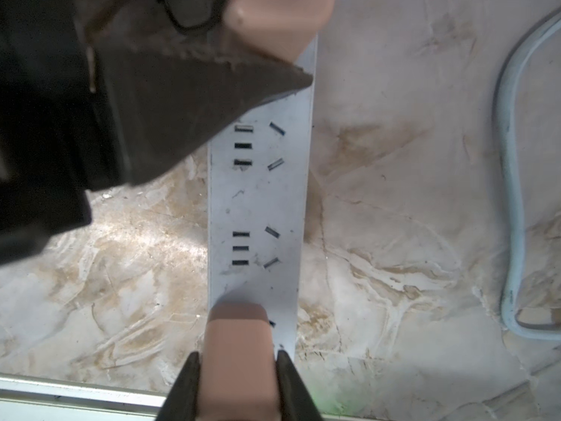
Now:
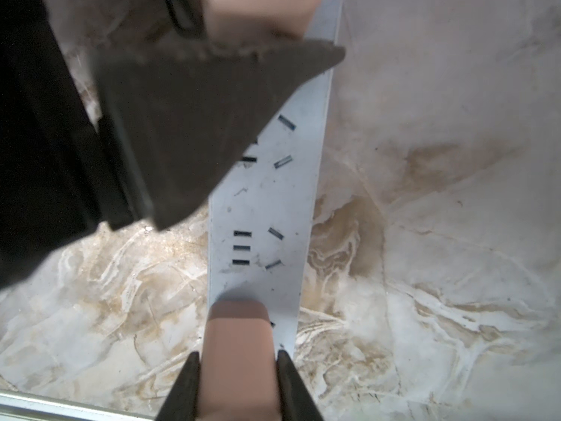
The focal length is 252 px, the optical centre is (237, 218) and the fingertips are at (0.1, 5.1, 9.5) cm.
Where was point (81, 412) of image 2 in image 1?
[36, 386]
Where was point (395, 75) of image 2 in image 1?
[328, 63]
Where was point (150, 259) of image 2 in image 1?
[108, 227]
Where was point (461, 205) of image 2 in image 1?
[385, 179]
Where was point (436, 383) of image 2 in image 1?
[371, 340]
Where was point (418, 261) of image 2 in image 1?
[352, 228]
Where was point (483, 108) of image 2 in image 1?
[398, 95]
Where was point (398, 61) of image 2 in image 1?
[330, 51]
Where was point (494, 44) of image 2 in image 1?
[405, 41]
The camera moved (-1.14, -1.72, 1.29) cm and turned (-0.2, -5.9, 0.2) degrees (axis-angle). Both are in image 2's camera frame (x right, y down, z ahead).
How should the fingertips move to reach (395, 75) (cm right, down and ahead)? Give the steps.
Same point in image 1: (328, 63)
Lens distortion: small
Without the rotation = (328, 63) rotated by (0.2, 5.9, -0.2) degrees = (358, 55)
Parallax in x = 358 − 395 = -37 px
Pixels from centre = 358 − 237 = 121 px
Depth = (focal length × move right − pixels from centre × move ahead) / parallax = (252 × (-1.14) − 121 × 1.29) / (-37) = (-287.28 − 156.09) / (-37) = -443.37 / (-37) = 12.0 cm
Right of the camera ≈ 7.5 cm
Down from the camera ≈ -6.3 cm
Offset = (right, down, depth) − fingertips = (7.5, -6.3, 12.0) − (0.1, 5.1, 9.5) = (7.4, -11.4, 2.5) cm
Between the fingers? no
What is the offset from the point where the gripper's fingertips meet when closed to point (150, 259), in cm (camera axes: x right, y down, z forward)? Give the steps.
Same point in image 1: (108, 227)
Lens distortion: small
Without the rotation = (108, 227) rotated by (0.2, 5.9, -0.2) degrees = (139, 226)
Parallax in y = 226 − 259 = -33 px
Pixels from centre = 226 − 218 = 8 px
Depth = (focal length × move down − pixels from centre × move ahead) / parallax = (252 × (-1.72) − 8 × 1.29) / (-33) = (-433.44 − 10.32) / (-33) = -443.76 / (-33) = 13.4 cm
Right of the camera = (x − centre x) × depth / focal length = (150 − 237) × 13.4 / 252 = -4.6 cm
Down from the camera = (y − centre y) × depth / focal length = (259 − 218) × 13.4 / 252 = 2.2 cm
Offset = (right, down, depth) − fingertips = (-4.6, 2.2, 13.4) − (0.1, 5.1, 9.5) = (-4.7, -2.9, 3.9) cm
Between the fingers? no
